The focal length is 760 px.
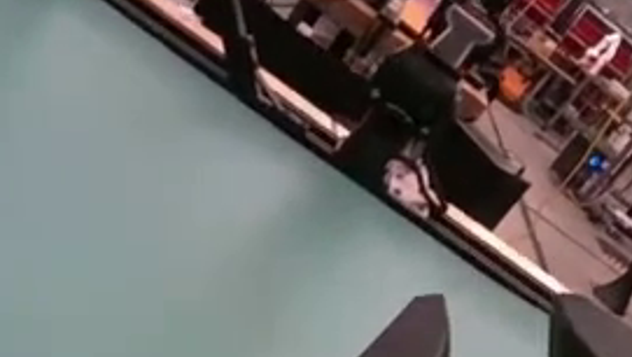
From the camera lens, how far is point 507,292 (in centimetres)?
80.1

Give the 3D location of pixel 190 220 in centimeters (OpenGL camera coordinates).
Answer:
(-8.4, -2.9, -53.2)

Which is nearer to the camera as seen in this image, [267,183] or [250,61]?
[267,183]

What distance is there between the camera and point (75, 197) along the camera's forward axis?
0.47 metres

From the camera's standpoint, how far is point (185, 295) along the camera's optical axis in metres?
0.45

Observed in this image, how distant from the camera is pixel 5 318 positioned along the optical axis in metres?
0.36

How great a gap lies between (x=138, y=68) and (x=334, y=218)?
0.22 metres

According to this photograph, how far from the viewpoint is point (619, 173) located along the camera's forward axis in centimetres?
498.0

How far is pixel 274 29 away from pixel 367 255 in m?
1.37

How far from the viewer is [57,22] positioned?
0.69 metres

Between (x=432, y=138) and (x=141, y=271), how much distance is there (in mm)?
413

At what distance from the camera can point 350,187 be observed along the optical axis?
788 millimetres

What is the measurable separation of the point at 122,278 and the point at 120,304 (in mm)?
22

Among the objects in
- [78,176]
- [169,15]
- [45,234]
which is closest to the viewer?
[45,234]

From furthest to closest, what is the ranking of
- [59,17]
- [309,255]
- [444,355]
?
1. [59,17]
2. [309,255]
3. [444,355]

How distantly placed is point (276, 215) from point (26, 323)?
279 millimetres

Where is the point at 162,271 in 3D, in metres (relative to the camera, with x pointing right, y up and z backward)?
(-0.089, -0.055, -0.460)

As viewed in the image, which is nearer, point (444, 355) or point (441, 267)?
point (444, 355)

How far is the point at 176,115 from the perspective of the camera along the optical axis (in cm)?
67.3

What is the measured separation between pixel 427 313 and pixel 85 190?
0.42 m

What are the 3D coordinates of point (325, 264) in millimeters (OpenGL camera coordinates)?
(9, -68, -599)

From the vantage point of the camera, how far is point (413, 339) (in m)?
0.09

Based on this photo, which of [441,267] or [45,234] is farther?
[441,267]
